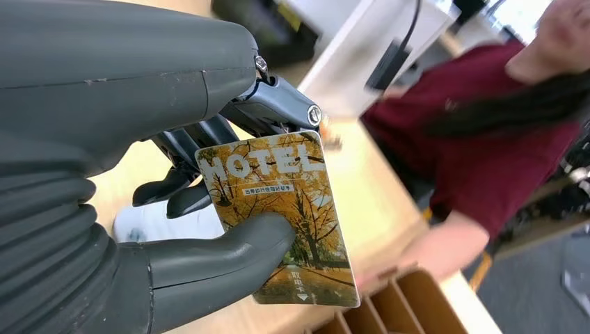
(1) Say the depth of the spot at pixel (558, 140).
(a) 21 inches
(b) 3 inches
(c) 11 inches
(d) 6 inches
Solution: a
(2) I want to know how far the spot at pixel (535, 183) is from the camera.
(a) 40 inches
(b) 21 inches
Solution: b
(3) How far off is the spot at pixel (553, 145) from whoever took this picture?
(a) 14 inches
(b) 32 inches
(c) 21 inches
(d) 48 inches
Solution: c
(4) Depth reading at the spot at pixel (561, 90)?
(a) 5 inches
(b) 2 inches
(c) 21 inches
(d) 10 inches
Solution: c
